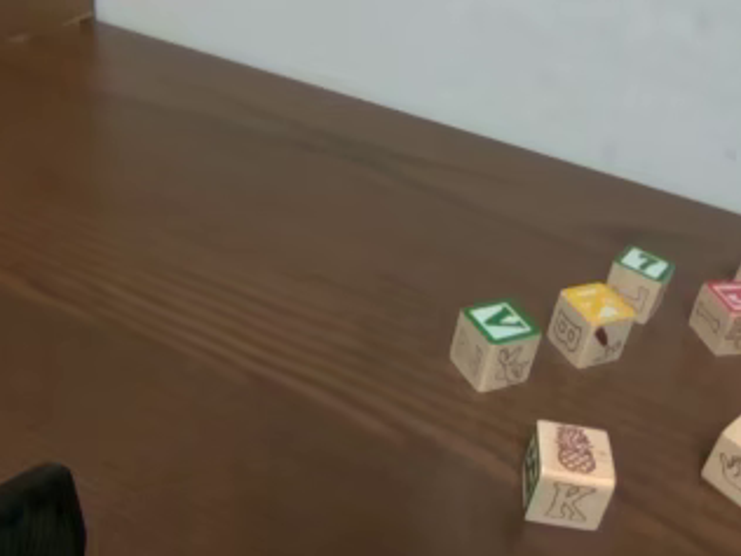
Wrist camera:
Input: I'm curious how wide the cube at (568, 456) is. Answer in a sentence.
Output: I'd say 3.6 cm.
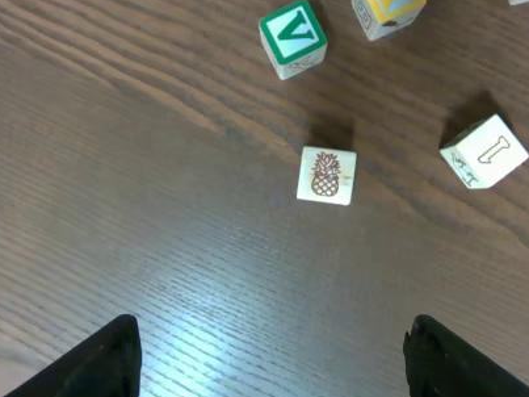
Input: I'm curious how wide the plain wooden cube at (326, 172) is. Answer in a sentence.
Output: I'd say 3.0 cm.
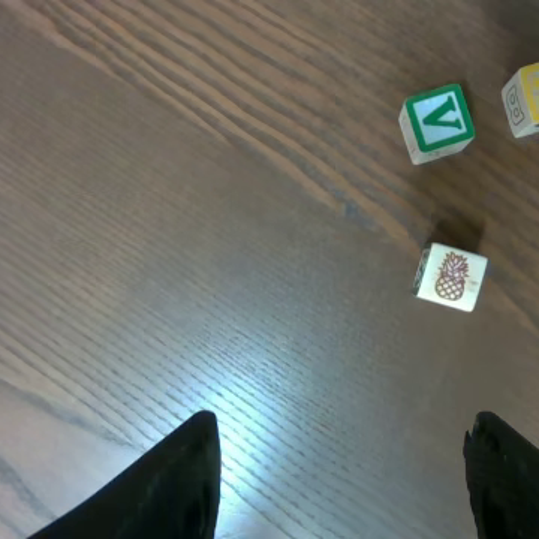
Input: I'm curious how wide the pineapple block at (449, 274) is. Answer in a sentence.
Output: I'd say 3.2 cm.
